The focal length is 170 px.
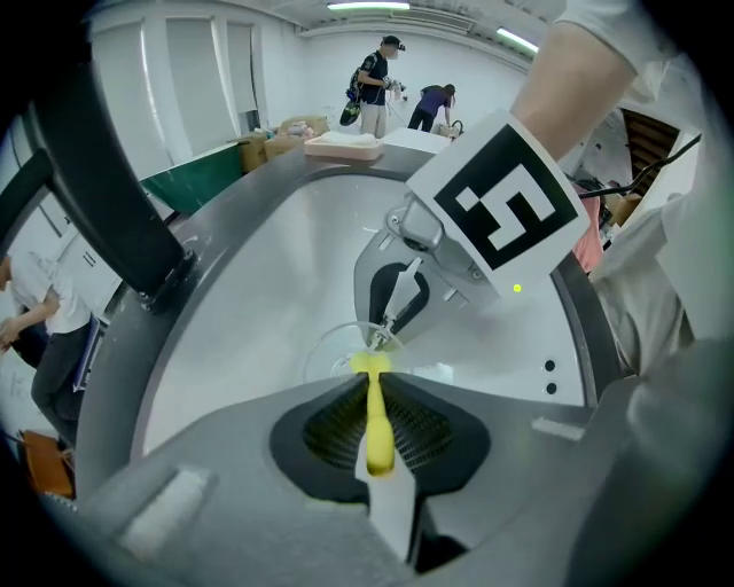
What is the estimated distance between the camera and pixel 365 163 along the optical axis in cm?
22.0

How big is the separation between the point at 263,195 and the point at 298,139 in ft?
7.32

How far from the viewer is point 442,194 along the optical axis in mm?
80

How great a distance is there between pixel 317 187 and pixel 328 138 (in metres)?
0.11

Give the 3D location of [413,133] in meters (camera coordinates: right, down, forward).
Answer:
(0.495, -1.764, 1.556)

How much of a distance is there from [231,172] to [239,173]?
0.527ft

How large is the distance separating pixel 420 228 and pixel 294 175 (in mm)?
188

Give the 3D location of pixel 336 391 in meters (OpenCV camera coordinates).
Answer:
(-0.017, 0.053, 0.079)

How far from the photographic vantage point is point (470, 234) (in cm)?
8.2

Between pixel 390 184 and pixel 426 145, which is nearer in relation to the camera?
pixel 390 184

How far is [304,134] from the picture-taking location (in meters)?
1.61

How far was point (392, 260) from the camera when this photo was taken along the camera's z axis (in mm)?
140

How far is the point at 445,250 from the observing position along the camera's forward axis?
110mm

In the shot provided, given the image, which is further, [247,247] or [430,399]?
[247,247]

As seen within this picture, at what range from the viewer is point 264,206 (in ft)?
0.48

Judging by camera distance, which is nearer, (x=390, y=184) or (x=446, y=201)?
(x=446, y=201)

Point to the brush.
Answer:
[376,427]

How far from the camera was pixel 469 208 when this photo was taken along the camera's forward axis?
0.08 meters
